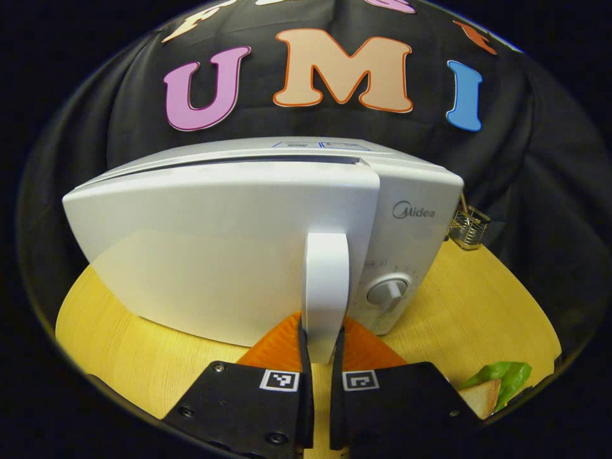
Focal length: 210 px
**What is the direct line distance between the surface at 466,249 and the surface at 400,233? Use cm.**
44

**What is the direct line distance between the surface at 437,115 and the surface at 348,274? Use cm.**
56

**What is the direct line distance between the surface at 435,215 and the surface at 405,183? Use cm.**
4

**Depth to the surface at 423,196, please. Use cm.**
11

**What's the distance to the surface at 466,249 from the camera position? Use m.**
0.39

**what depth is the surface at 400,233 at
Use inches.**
5

